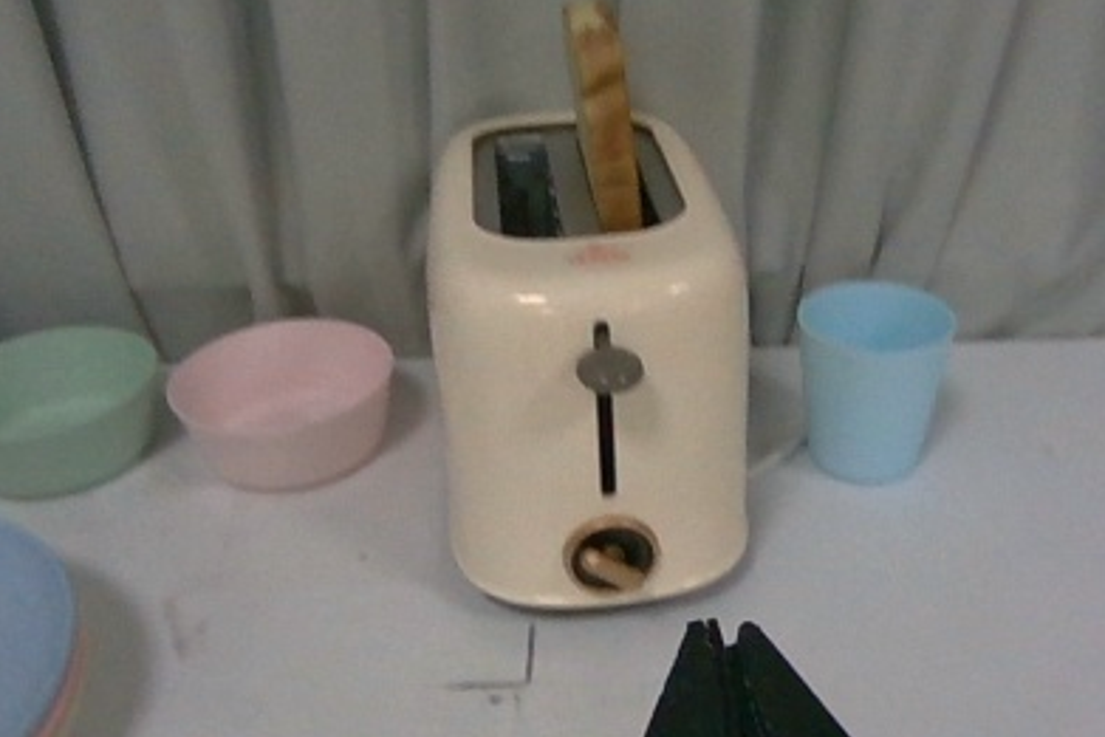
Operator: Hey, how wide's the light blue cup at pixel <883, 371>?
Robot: 6.4 cm
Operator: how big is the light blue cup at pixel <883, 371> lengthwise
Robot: 10.4 cm
